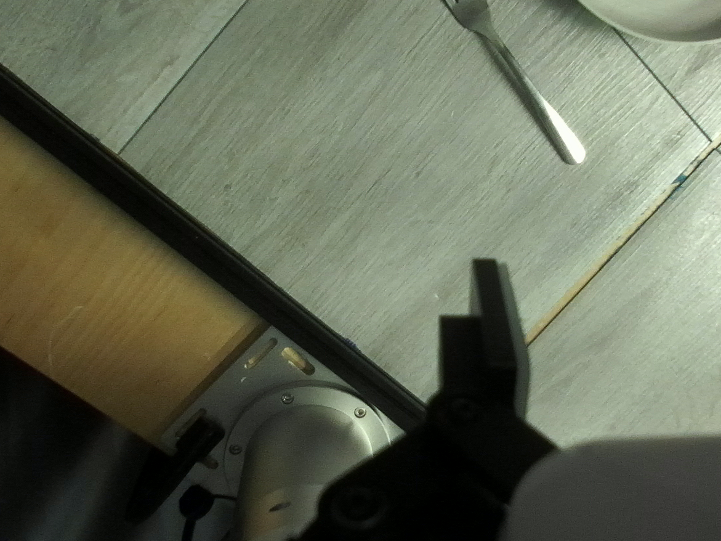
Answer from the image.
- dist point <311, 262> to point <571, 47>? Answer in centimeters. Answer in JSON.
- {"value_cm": 23.7}
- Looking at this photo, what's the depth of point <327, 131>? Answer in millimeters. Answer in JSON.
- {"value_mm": 461}
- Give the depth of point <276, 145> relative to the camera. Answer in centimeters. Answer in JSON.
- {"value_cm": 46.2}
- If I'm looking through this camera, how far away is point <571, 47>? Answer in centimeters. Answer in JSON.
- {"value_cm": 45.5}
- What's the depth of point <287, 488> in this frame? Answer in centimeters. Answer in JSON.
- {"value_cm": 38.6}
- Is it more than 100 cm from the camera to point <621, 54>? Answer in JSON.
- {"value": false}
